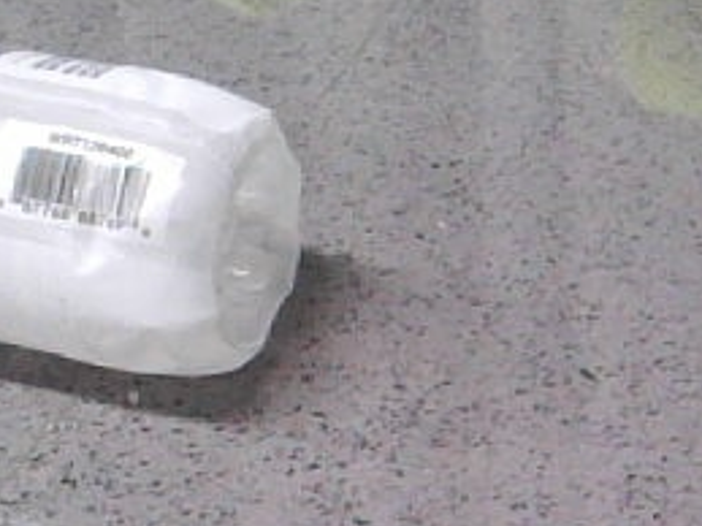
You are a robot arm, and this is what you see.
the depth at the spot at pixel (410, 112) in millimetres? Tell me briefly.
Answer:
473 millimeters or so.
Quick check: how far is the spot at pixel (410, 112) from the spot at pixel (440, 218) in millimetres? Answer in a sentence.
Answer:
They're about 68 millimeters apart.
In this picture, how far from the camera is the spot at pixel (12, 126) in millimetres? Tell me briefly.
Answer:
337 millimeters.
